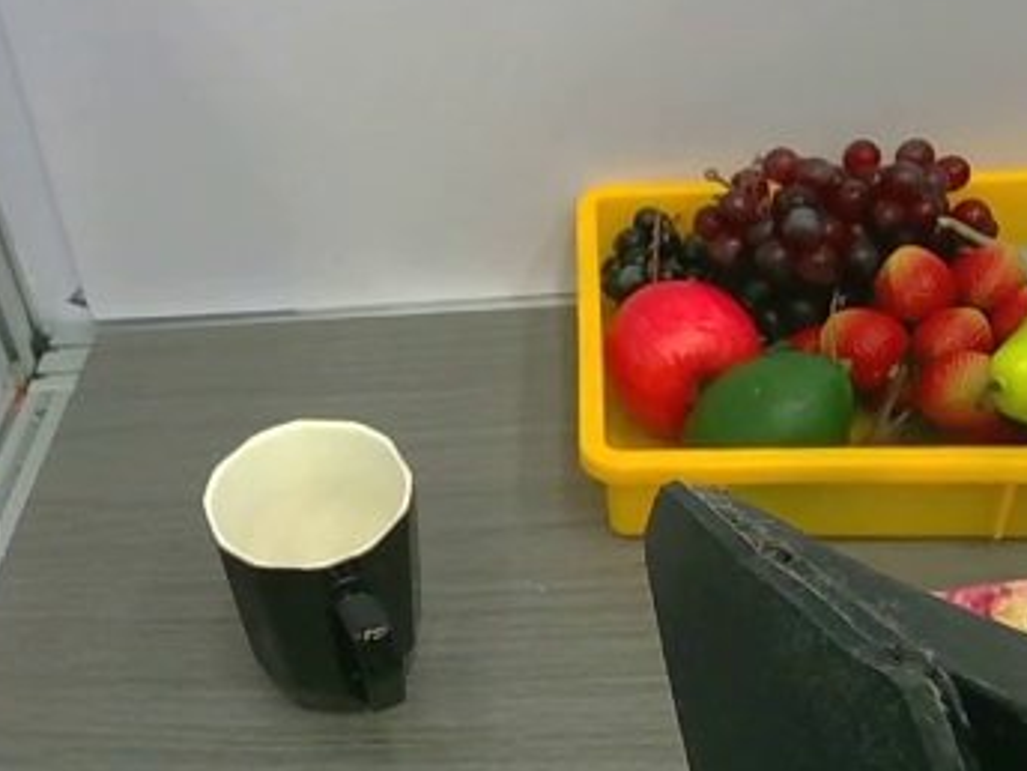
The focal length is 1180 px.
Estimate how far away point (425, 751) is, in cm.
48.9
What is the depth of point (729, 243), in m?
0.626
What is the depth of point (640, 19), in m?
0.644
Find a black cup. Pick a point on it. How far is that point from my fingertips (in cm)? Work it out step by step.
Where the fingertips would meet: pixel (325, 515), depth ~ 14.9 cm
Black cup: pixel (311, 500), depth ~ 50.6 cm
Ahead = object depth - fingertip depth = 50.6 - 14.9 = 35.7 cm
Right of the fingertips ~ -1.4 cm
Down from the fingertips ~ 3.8 cm
Distance = sqrt(ahead**2 + right**2 + down**2) = sqrt(35.7**2 + (-1.4)**2 + 3.8**2) = 35.9 cm
